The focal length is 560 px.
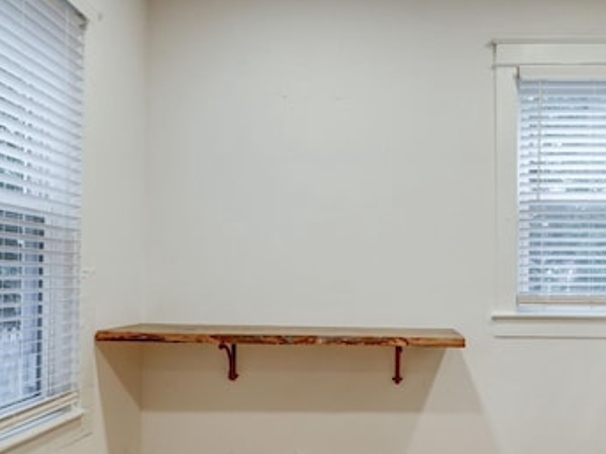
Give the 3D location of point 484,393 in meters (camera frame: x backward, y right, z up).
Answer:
(-2.49, 0.86, -0.79)

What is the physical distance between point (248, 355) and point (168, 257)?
606mm

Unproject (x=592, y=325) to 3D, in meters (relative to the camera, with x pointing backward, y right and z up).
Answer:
(-2.43, 1.36, -0.46)

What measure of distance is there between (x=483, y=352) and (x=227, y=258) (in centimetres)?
130

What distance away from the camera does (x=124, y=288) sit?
256 centimetres

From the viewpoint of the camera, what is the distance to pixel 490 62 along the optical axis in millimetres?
2620

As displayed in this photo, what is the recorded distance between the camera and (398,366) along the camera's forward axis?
2456 mm

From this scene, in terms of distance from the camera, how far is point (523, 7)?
263cm

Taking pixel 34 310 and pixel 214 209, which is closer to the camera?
pixel 34 310

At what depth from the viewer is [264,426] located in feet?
8.56

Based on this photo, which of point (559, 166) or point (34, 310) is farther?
point (559, 166)

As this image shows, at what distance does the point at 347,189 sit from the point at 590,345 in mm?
1373

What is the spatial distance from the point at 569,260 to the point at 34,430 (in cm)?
227

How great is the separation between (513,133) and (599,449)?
155 cm

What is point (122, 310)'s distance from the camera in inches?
100.0

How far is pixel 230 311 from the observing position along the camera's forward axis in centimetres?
269

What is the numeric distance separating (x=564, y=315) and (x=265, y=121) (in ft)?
5.56

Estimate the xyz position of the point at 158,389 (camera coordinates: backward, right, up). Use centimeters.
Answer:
(-270, -67, -78)

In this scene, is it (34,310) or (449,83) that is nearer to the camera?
(34,310)

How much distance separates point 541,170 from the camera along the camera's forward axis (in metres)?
2.54

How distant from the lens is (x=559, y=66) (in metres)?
2.55
